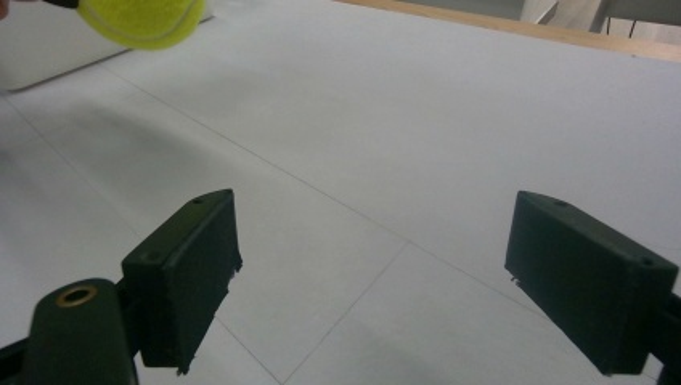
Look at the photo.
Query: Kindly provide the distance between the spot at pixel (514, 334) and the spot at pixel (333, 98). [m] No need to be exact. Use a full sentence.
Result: The distance of the spot at pixel (514, 334) from the spot at pixel (333, 98) is about 0.23m.
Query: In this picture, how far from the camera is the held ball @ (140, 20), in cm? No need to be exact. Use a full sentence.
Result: From where the picture was taken, the held ball @ (140, 20) is about 18cm away.
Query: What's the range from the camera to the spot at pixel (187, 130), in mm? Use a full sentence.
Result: Measured from the camera, the spot at pixel (187, 130) is 285mm away.
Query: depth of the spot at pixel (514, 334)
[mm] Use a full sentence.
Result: The spot at pixel (514, 334) sits 149mm from the camera.
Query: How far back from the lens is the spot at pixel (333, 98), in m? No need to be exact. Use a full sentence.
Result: The spot at pixel (333, 98) is at a depth of 0.30m.
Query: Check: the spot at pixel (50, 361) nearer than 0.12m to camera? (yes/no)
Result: Yes.
